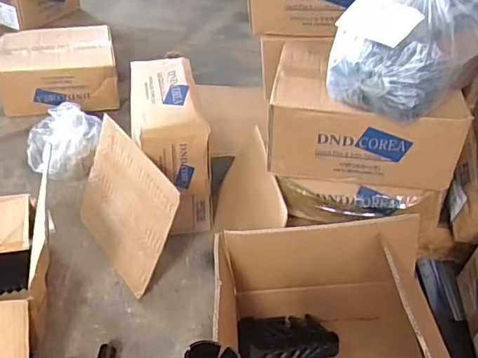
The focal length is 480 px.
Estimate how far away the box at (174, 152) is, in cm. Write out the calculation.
Edge pixels: (167, 58), (174, 234)
True span ≈ 40.1 cm
Apparent span = √((174 - 167)² + (234 - 58)²) = 176 px
Depth = focal length · true span / apparent span = 480 · 40.1 / 176 = 109.4 cm
